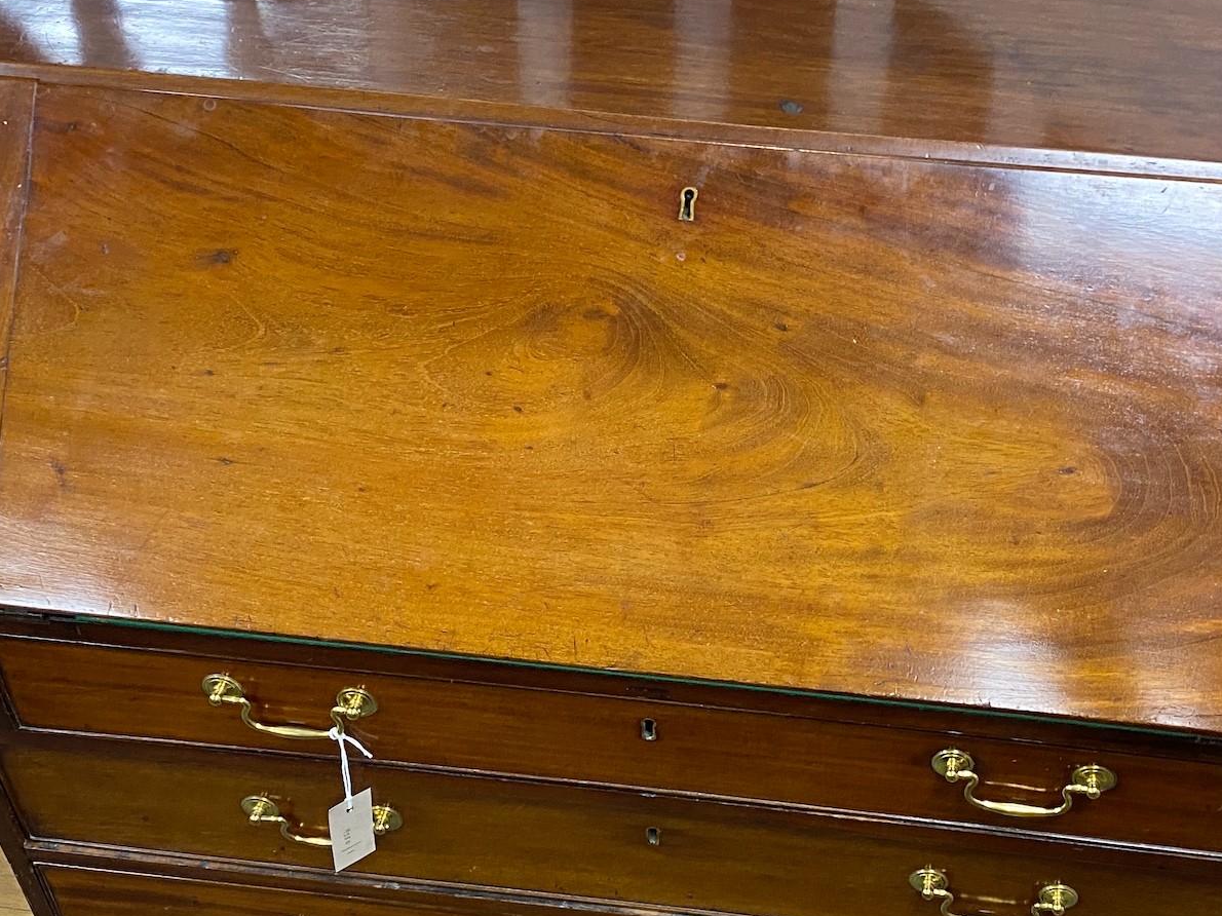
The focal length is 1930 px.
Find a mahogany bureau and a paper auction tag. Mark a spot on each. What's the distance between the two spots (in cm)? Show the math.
Mahogany bureau: pixel (699, 542), depth ≈ 120.3 cm
Paper auction tag: pixel (350, 811), depth ≈ 133.8 cm
Difference in the image plane ≈ 30.4 cm
Depth difference = 133.8 - 120.3 = 13.5 cm
Total distance = sqrt(difference in the image plane^2 + depth difference^2) = sqrt(30.4^2 + 13.5^2) = 33.3 cm
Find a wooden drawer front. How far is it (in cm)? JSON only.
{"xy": [693, 852], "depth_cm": 134.2}
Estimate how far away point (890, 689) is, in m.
1.178
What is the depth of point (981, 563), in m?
1.189
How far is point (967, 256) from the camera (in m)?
1.210
